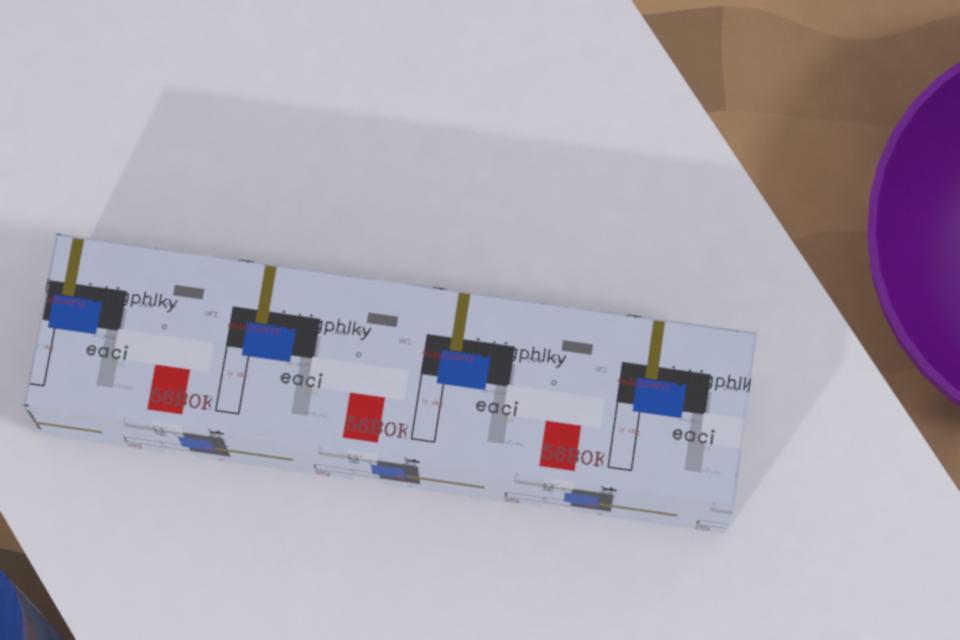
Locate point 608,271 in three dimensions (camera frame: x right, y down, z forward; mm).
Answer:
(36, -13, 872)

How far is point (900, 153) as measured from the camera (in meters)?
1.142

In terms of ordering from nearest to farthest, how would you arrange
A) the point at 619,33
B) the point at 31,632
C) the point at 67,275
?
1. the point at 67,275
2. the point at 619,33
3. the point at 31,632

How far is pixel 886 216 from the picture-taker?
114.5 centimetres

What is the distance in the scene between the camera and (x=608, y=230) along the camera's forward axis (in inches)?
34.46

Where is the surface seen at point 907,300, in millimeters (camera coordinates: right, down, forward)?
(156, -7, 1151)

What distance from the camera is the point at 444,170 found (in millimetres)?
880

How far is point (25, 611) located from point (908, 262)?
34.9 cm

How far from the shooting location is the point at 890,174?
1140 millimetres

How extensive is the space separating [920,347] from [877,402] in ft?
0.923

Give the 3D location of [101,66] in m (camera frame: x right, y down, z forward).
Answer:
(-0.107, -0.071, 0.889)

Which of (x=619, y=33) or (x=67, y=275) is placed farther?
(x=619, y=33)

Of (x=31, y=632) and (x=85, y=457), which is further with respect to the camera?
(x=31, y=632)

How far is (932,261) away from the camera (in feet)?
3.833

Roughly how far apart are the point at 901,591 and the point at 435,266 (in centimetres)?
15.5

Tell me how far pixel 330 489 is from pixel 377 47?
127 mm

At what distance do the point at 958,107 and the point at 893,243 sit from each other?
0.183ft

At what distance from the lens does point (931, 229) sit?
1169 millimetres

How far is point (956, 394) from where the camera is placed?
110.3 cm

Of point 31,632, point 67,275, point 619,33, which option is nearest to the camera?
point 67,275

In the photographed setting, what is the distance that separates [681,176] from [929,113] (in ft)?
0.946

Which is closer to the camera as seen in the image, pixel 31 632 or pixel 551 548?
pixel 551 548

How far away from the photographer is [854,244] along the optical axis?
1181 mm
